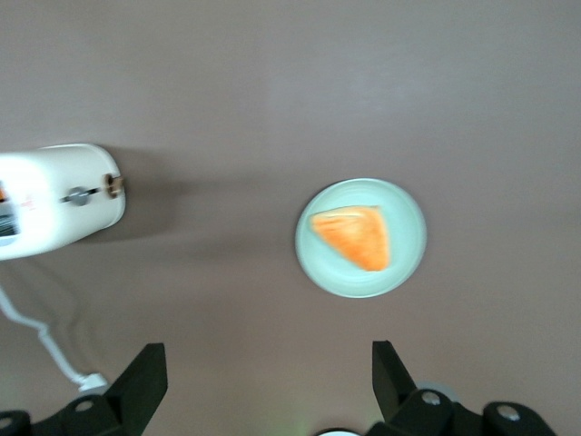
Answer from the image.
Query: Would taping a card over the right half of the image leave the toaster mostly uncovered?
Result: yes
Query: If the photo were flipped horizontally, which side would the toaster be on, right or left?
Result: right
